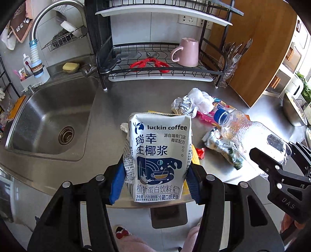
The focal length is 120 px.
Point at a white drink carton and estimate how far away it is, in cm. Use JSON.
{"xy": [158, 155], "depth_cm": 9.3}
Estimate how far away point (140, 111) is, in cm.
31.3
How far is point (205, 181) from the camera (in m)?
0.071
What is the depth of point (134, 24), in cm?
36.1
